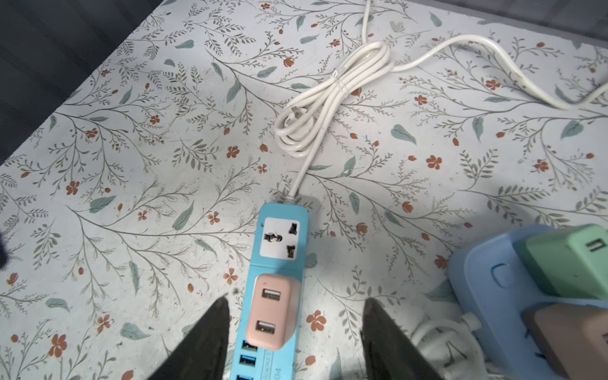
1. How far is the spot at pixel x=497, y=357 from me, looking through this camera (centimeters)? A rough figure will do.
18 centimeters
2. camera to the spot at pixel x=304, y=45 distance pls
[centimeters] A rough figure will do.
33 centimeters
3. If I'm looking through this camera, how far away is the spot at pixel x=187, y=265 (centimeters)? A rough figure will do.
24 centimeters
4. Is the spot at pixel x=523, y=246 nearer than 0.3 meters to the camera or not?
yes
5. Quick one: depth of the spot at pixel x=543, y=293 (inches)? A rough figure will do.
7 inches
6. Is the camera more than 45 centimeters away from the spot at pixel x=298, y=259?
no
